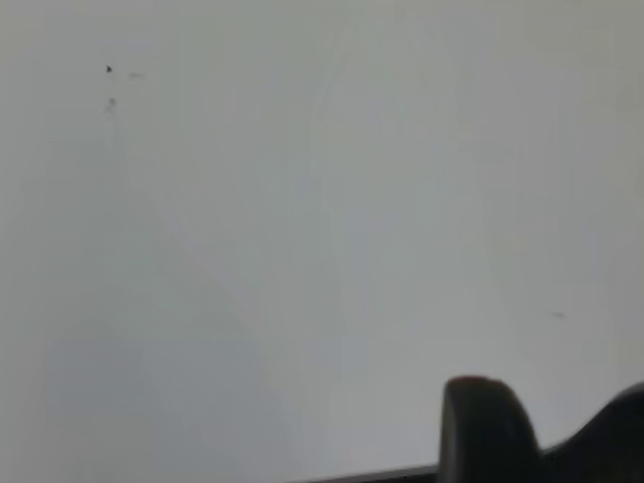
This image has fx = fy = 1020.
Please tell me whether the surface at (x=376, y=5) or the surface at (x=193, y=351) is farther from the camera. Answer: The surface at (x=376, y=5)
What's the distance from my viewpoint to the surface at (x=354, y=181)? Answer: 20.5 inches
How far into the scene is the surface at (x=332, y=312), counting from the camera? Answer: 19.3 inches
